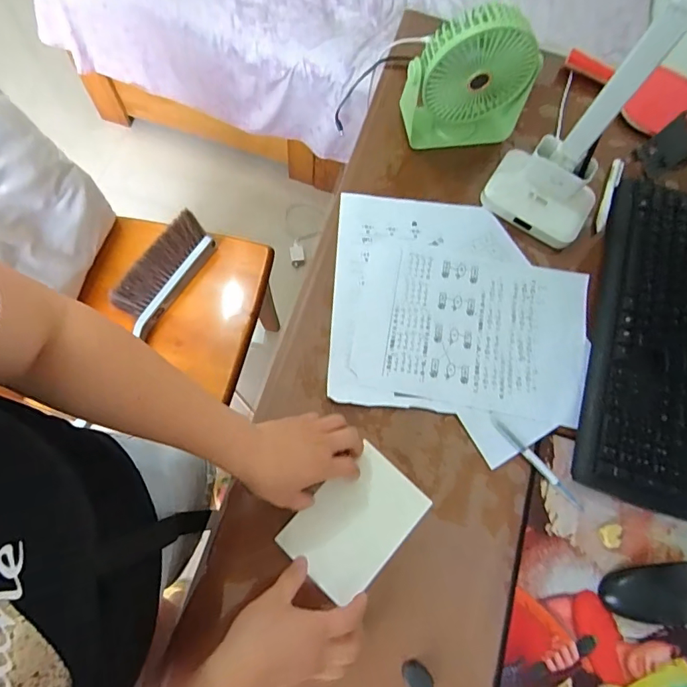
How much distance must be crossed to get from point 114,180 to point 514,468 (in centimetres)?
165.8

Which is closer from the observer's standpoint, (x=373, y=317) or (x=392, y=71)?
(x=373, y=317)

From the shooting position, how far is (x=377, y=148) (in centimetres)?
67.3

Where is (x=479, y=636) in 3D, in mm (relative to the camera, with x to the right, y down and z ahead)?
(141, 305, 482)

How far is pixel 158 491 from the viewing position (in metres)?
0.468

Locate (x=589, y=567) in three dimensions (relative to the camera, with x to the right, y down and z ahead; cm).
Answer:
(27.1, 24.7, 51.0)

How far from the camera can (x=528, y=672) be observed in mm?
473

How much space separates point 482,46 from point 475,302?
1.038 ft

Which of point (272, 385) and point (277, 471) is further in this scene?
point (272, 385)

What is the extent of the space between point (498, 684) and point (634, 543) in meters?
0.214

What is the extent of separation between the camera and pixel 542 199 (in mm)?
637

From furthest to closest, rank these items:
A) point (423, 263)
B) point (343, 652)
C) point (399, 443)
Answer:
point (423, 263) → point (399, 443) → point (343, 652)

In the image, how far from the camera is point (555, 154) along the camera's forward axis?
2.014 feet

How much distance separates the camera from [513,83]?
0.625 meters

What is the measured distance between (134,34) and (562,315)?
120.4cm

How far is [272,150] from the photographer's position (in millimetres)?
1491

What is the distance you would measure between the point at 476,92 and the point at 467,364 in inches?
14.73

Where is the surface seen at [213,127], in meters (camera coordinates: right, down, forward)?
(-0.413, -0.688, 1.476)

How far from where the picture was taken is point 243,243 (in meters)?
0.974

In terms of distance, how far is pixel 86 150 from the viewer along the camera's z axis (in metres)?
1.606

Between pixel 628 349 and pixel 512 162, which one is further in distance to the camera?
pixel 512 162

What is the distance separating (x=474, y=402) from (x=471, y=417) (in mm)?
19

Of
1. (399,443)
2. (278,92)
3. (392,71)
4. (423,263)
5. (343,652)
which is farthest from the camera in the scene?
(278,92)
